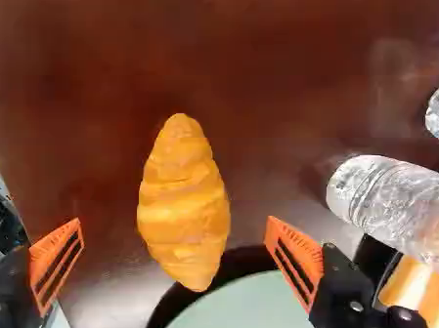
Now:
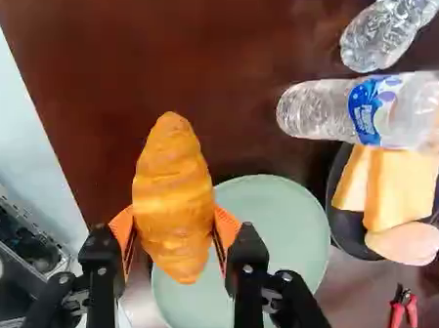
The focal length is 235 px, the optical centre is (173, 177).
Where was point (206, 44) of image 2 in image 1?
[243, 95]
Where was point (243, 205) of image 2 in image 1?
[268, 299]
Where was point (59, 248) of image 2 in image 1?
hidden
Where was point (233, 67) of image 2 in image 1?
[277, 127]
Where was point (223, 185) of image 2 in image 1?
[245, 280]
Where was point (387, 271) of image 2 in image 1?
out of view
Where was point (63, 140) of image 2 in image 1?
[35, 214]
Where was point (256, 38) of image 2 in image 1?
[315, 89]
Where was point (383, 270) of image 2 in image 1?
out of view
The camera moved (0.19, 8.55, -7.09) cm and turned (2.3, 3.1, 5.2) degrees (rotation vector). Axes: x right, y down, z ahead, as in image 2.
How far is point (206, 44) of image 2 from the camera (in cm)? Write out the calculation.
Match in image 1: (243, 95)
Lens distortion: small
With the camera's turn undone = (243, 95) rotated by (-2.3, -3.1, -5.2) degrees = (222, 101)
Parallax in y = 101 − 44 = 57 px
Pixels from centre = 101 − 177 = -76 px
Depth = (focal length × move down − pixels from centre × move ahead) / parallax = (235 × 8.55 − (-76) × (-7.09)) / 57 = (2009.25 − 538.84) / 57 = 1470.41 / 57 = 25.8 cm
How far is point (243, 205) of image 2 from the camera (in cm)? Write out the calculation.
Match in image 1: (268, 299)
Lens distortion: small
With the camera's turn undone = (268, 299) rotated by (-2.3, -3.1, -5.2) degrees = (266, 300)
Parallax in y = 300 − 205 = 95 px
Pixels from centre = 300 − 177 = 123 px
Depth = (focal length × move down − pixels from centre × move ahead) / parallax = (235 × 8.55 − 123 × (-7.09)) / 95 = (2009.25 − (-872.07)) / 95 = 2881.32 / 95 = 30.3 cm
